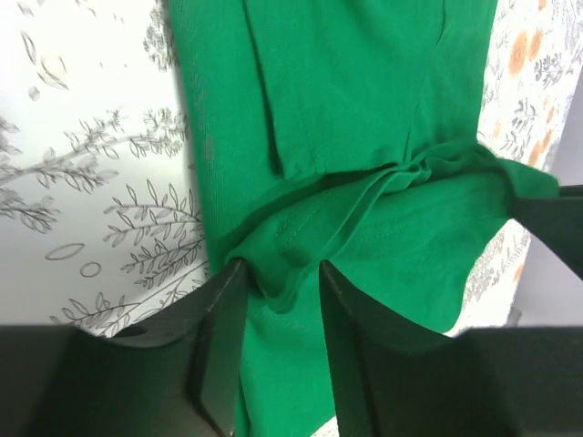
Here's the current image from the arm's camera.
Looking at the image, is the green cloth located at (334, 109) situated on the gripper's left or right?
Right

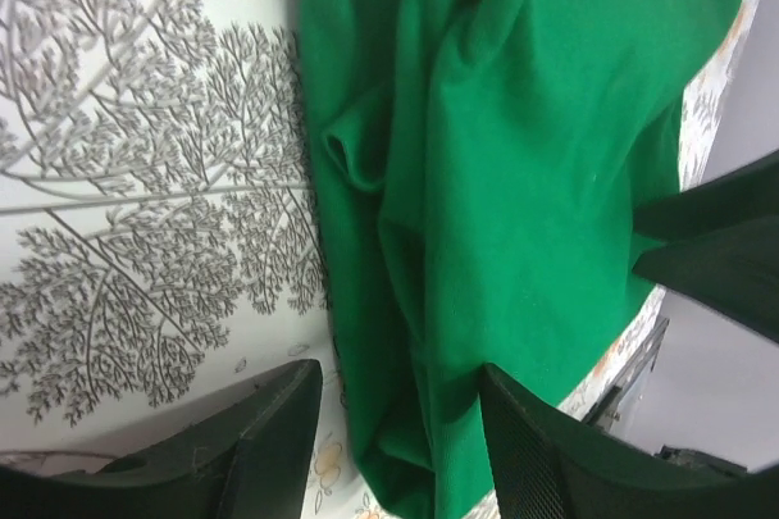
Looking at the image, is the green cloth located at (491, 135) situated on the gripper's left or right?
Right

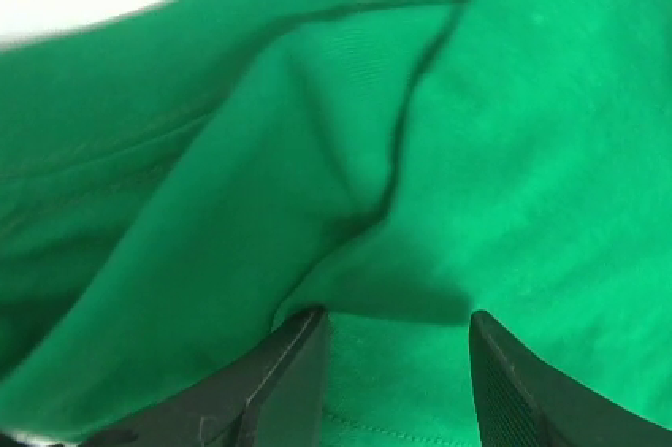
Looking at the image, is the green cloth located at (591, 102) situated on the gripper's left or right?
Right

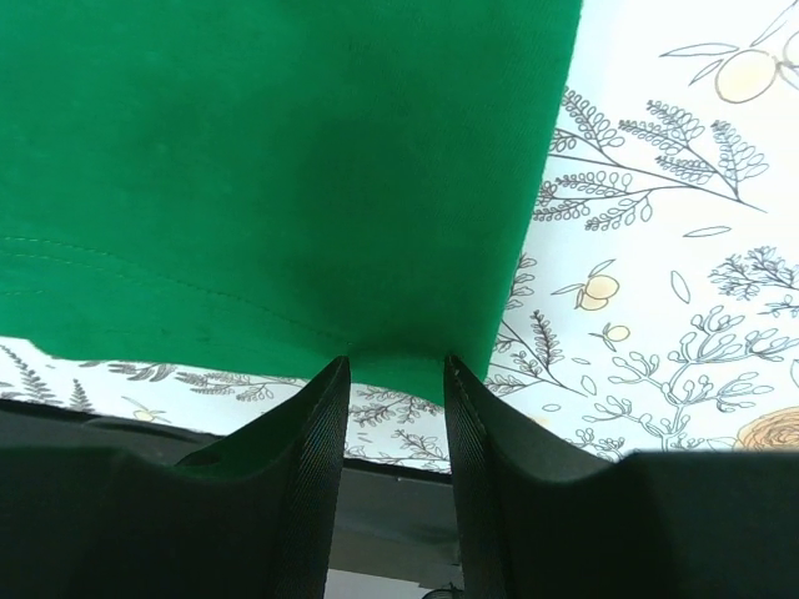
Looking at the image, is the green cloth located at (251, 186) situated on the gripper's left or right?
Left

